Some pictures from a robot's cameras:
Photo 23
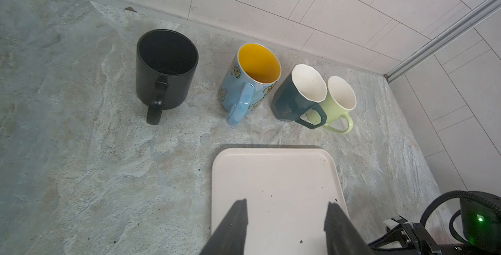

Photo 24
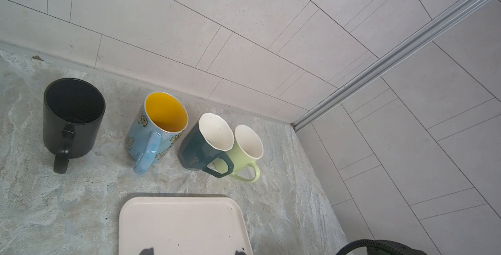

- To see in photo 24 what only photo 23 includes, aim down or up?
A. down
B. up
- A
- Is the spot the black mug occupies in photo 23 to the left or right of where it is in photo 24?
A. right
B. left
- A
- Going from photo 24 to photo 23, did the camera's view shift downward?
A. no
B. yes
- B
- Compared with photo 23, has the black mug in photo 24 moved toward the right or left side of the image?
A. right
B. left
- B
